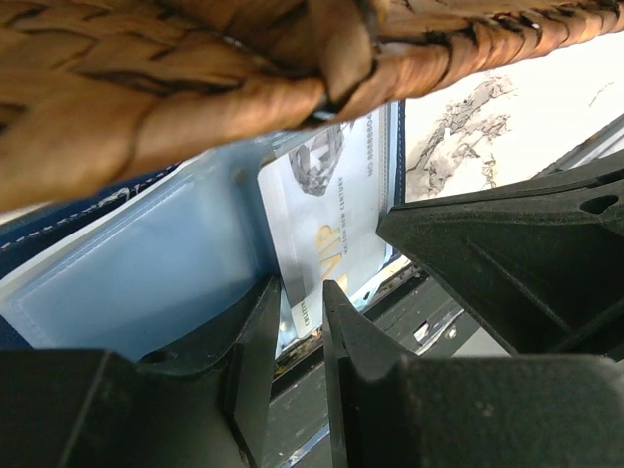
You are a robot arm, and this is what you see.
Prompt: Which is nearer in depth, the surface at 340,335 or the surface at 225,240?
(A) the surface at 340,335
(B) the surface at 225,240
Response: (A)

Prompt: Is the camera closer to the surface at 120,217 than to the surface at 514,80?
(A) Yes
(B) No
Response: (A)

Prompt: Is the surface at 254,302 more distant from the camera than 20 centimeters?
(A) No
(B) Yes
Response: (A)

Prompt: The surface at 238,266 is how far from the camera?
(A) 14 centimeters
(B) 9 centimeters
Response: (A)

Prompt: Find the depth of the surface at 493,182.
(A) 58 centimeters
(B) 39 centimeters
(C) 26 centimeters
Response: (C)

